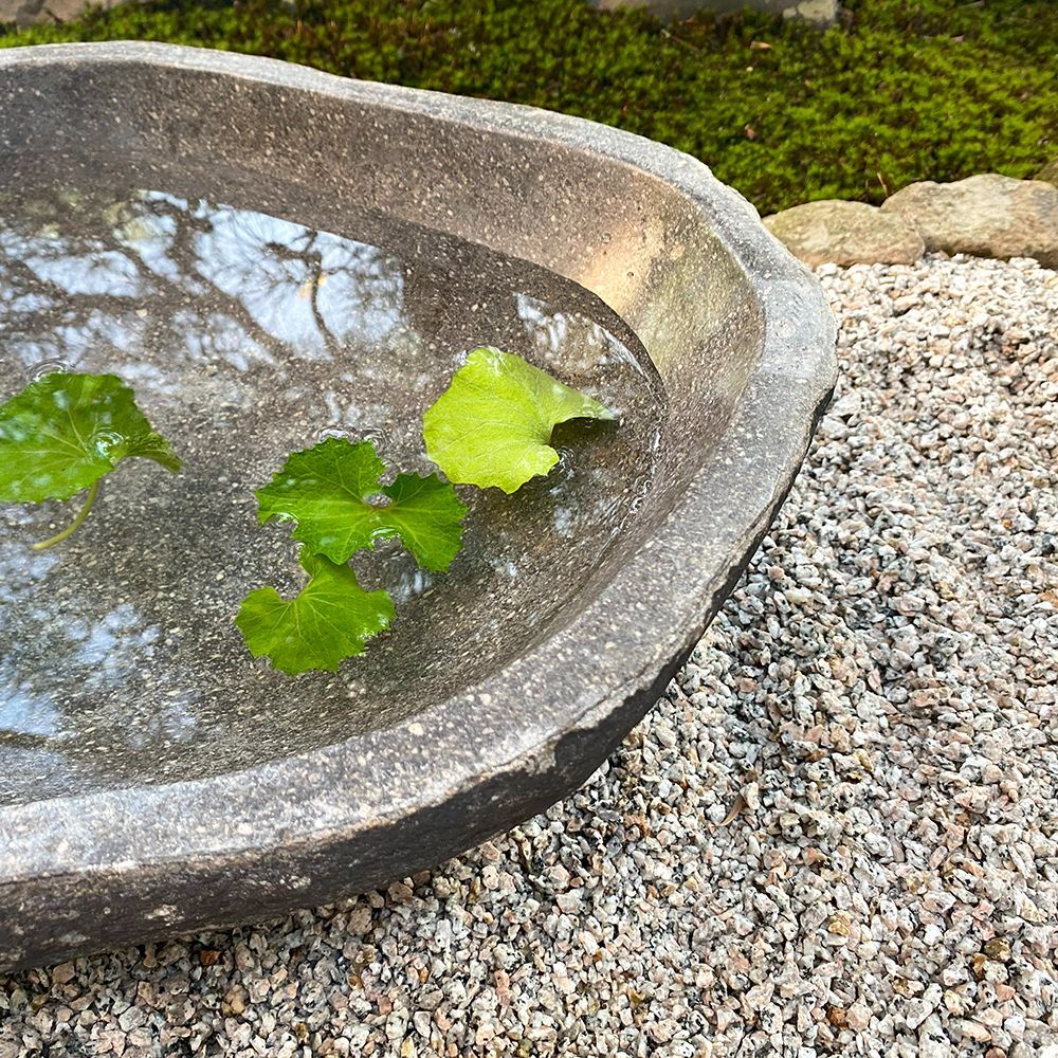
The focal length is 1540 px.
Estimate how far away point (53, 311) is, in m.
0.837
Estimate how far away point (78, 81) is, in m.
0.826
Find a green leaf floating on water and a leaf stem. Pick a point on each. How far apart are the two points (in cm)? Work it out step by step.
Green leaf floating on water: pixel (350, 507), depth ≈ 69.9 cm
Leaf stem: pixel (72, 524), depth ≈ 76.1 cm
Difference in the image plane ≈ 14.5 cm
Depth difference = 76.1 - 69.9 = 6.2 cm
Straight-line distance = sqrt(difference in the image plane^2 + depth difference^2) = sqrt(14.5^2 + 6.2^2) = 15.8 cm
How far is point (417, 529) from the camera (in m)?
0.690
